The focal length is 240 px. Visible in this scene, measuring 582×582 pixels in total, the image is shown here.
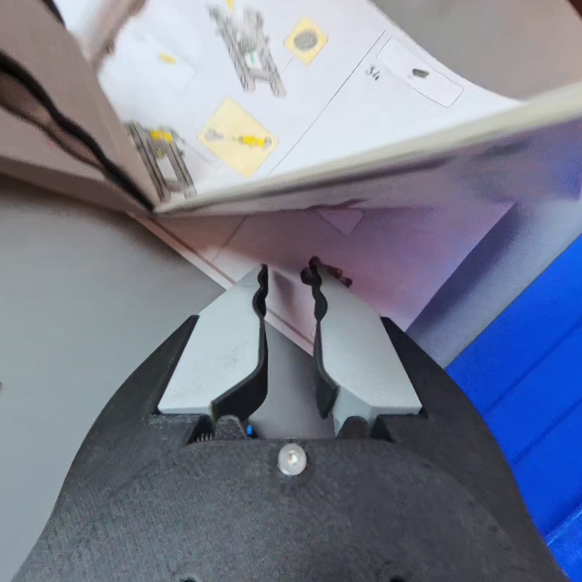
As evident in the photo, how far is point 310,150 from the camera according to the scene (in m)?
0.159

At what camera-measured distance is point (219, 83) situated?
152 millimetres

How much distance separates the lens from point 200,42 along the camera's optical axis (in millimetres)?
149

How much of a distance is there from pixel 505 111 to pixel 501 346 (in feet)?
0.502

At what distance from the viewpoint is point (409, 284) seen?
0.553 ft

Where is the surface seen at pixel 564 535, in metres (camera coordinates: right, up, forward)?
(0.086, -0.076, 0.076)

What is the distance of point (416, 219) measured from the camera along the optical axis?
0.541ft

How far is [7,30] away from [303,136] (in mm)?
128

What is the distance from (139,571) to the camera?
3.7 centimetres

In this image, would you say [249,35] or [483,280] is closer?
[249,35]

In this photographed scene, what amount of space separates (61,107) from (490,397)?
23.1 centimetres

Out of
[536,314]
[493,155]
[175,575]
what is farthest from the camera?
[536,314]

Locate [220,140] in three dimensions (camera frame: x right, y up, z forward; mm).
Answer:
(-45, 96, 156)

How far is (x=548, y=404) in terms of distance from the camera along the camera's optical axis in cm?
10.7

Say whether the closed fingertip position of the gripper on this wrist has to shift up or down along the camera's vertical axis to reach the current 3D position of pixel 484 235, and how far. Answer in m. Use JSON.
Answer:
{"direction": "up", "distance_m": 0.024}

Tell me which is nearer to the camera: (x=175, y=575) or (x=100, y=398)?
(x=175, y=575)

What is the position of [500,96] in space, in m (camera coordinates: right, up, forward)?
(0.139, 0.129, 0.162)

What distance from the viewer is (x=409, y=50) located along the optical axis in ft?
0.510

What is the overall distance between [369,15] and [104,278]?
239mm

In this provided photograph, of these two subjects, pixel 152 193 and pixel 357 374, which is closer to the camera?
pixel 357 374

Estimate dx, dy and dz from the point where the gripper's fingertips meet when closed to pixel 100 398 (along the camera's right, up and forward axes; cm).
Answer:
(-13.3, -8.9, 1.9)

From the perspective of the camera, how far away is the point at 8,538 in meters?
0.177

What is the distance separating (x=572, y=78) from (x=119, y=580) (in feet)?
1.014

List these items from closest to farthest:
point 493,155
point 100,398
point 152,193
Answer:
point 493,155, point 152,193, point 100,398

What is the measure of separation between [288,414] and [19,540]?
21.6cm

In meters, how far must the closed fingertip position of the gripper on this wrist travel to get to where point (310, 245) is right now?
0.024

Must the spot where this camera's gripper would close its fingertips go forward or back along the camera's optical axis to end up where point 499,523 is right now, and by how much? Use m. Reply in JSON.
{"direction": "back", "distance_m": 0.108}
